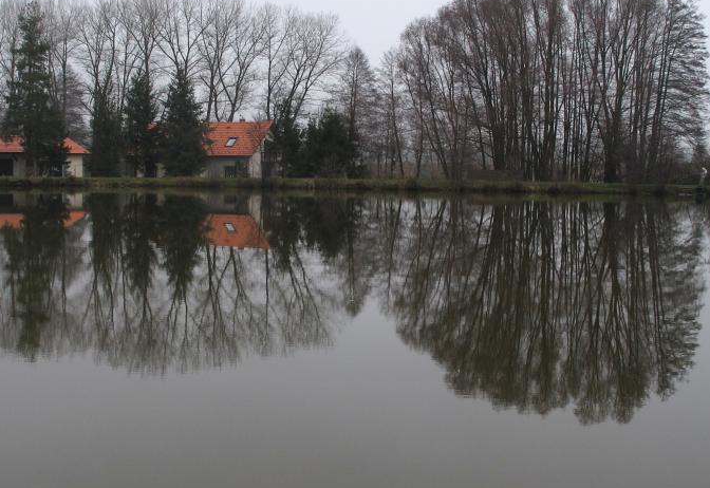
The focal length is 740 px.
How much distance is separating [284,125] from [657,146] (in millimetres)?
21760

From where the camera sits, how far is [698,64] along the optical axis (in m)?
39.6

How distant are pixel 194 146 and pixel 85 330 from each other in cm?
3959

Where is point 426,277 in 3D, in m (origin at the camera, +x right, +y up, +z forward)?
(1.10, -0.51, 11.63)

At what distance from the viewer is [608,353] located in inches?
287

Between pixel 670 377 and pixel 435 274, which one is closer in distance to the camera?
pixel 670 377

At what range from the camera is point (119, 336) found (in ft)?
24.3

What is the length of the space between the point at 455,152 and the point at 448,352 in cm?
3430

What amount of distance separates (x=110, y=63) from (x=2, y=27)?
349 inches

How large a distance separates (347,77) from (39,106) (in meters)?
20.4

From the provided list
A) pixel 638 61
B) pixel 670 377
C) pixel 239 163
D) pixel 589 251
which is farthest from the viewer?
pixel 239 163

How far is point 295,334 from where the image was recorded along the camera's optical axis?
802 centimetres

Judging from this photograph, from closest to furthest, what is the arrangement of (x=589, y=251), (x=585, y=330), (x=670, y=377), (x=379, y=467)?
1. (x=379, y=467)
2. (x=670, y=377)
3. (x=585, y=330)
4. (x=589, y=251)

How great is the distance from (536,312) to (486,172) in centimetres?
3154

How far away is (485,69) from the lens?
39.6m

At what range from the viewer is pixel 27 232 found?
16.8 meters

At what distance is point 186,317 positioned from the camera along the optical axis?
8338mm

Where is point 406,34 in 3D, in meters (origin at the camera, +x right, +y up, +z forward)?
(3.01, 12.39, 43.74)

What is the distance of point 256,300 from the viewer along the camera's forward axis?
9.66 meters

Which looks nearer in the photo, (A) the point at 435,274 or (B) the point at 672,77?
(A) the point at 435,274

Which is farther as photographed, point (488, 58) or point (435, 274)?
point (488, 58)

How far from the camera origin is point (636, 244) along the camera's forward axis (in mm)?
16233

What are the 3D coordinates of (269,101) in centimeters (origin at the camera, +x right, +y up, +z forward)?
(-621, 1037, 5344)
